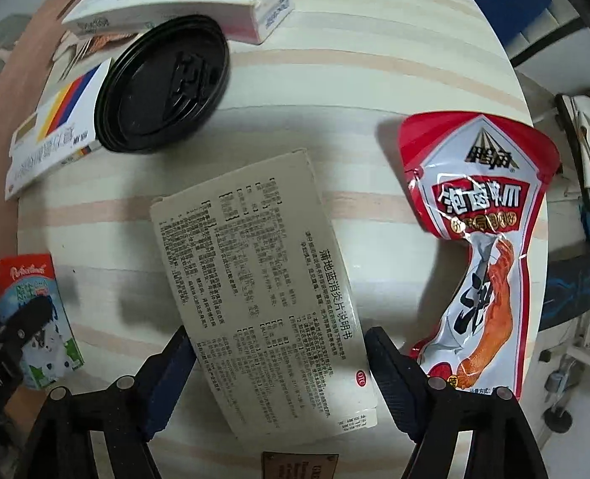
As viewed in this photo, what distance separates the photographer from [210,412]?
0.420 feet

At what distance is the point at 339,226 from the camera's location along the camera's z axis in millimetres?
119

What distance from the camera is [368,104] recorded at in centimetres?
11.8

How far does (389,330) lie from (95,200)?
0.188 m

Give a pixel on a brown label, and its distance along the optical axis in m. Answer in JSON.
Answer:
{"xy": [297, 477], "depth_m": 0.124}

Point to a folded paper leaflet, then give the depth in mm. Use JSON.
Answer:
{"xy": [266, 287], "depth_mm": 96}

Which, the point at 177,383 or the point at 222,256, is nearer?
the point at 177,383

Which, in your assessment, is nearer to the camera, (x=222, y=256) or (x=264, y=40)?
(x=222, y=256)

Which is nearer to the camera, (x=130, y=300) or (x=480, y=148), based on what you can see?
(x=480, y=148)

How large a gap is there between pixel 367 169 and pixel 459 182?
48 millimetres

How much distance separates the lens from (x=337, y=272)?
0.097 m

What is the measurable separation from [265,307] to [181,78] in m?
0.132

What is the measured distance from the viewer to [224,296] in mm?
95

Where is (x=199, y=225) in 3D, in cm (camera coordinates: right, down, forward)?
(-3.7, -0.6, 9.6)

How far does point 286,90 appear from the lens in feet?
0.394

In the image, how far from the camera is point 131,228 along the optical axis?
12.4cm

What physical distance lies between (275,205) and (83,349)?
176 millimetres

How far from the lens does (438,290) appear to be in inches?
4.68

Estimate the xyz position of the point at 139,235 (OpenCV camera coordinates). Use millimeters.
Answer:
(-85, -4, 124)
